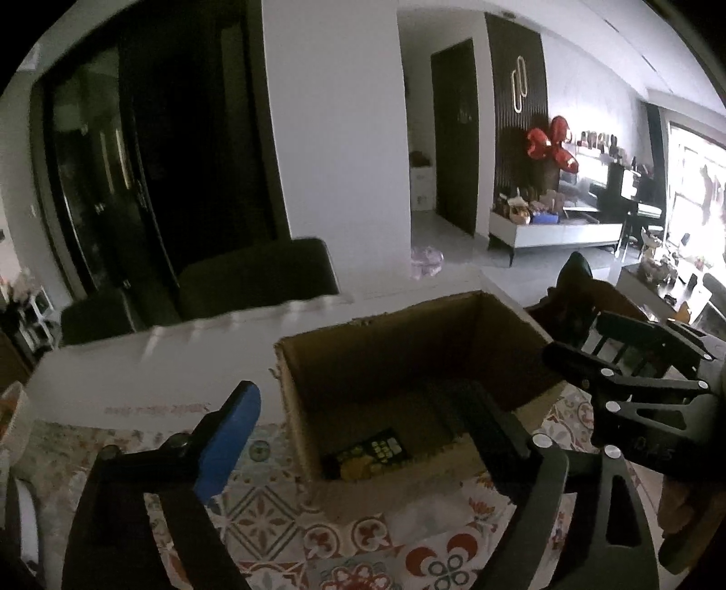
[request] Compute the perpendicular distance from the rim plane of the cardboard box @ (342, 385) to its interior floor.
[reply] roughly 0.136 metres
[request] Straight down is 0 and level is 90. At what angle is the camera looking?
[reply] roughly 57°
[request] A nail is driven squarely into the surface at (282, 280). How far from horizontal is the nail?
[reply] roughly 25°
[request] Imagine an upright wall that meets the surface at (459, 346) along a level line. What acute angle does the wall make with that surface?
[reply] roughly 0°
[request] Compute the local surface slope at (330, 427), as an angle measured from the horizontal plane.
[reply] roughly 8°
